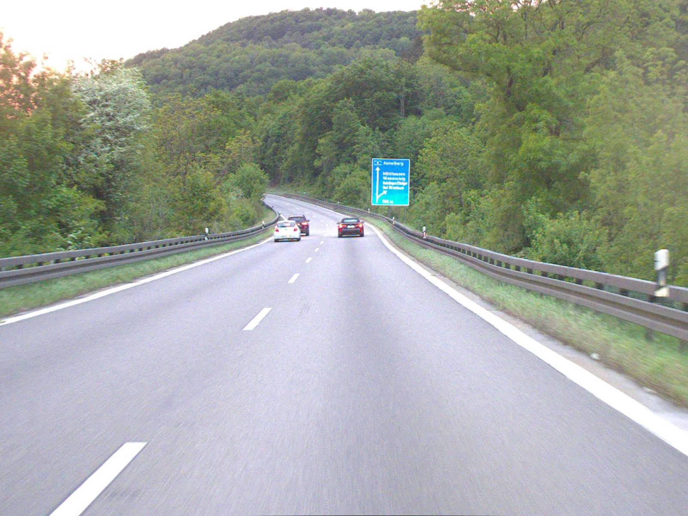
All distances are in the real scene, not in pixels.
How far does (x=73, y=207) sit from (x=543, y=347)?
35027 millimetres

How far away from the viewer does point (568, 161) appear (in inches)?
2891

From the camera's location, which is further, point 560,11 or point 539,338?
point 560,11

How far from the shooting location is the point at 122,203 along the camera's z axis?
65.1 metres

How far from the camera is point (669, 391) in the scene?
1426 centimetres

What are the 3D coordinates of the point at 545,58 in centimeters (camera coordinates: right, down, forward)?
(1038, -1024, 7594)

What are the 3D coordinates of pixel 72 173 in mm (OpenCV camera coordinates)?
(-9719, -3020, 52885)

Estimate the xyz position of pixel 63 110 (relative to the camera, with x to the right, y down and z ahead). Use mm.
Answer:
(-10111, -5268, 53260)

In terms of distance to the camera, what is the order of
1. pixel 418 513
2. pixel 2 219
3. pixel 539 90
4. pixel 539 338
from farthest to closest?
1. pixel 539 90
2. pixel 2 219
3. pixel 539 338
4. pixel 418 513

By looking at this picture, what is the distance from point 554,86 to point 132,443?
217ft

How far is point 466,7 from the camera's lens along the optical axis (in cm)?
7765

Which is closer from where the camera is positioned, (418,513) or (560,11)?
(418,513)

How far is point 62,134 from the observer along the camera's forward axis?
172 feet

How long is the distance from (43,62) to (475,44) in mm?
28558

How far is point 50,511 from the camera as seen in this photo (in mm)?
8069

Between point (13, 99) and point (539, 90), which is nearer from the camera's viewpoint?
point (13, 99)

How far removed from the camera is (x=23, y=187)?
5177 centimetres

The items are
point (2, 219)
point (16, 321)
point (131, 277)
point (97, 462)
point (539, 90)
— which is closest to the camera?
point (97, 462)

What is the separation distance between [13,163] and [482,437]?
42091 millimetres

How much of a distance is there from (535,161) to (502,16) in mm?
7740

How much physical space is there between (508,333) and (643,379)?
6.46m

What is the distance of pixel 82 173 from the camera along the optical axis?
5879 centimetres

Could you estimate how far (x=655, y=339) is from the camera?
18.7 m
